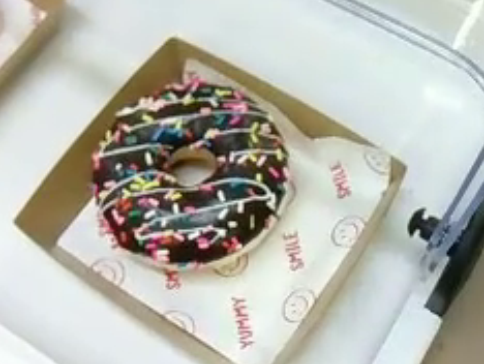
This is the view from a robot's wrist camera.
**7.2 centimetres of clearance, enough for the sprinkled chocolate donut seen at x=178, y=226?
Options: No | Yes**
No

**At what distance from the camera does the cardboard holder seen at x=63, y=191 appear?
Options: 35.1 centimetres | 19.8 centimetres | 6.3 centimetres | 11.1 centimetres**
35.1 centimetres

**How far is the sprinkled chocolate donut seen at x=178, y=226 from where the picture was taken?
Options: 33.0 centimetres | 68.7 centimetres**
33.0 centimetres

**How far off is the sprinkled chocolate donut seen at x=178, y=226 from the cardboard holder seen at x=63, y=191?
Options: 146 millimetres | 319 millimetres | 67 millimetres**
67 millimetres

